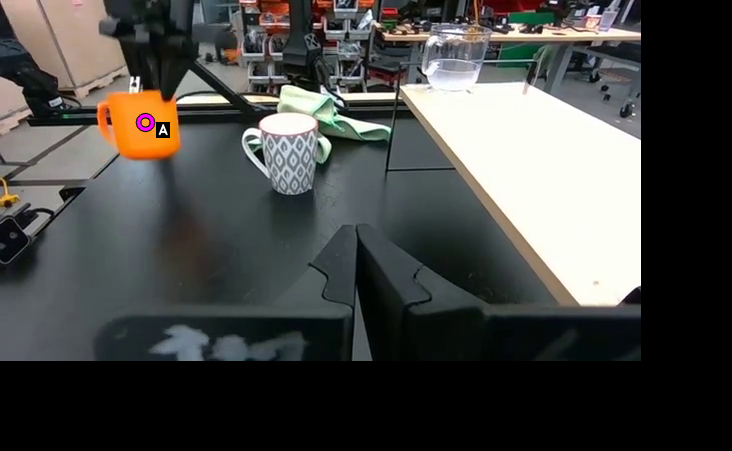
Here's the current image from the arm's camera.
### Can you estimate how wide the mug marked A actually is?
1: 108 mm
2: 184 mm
1

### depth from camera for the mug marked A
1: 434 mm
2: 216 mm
1

